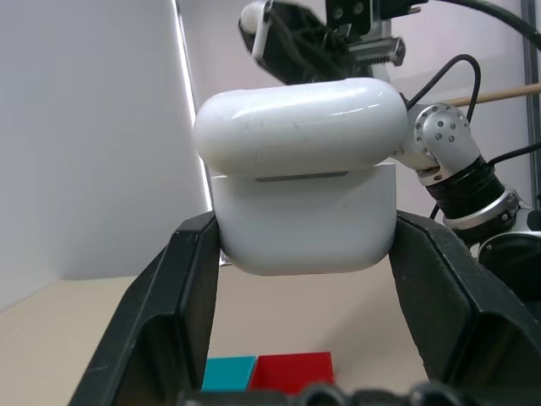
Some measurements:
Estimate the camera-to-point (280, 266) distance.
The camera is 9.1 centimeters from point (280, 266).

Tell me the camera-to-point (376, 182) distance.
It's 8.3 centimeters away.

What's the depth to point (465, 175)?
It's roughly 30.4 centimeters from the lens.

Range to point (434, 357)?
Depth: 6.9 centimeters.

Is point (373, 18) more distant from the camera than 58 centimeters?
No

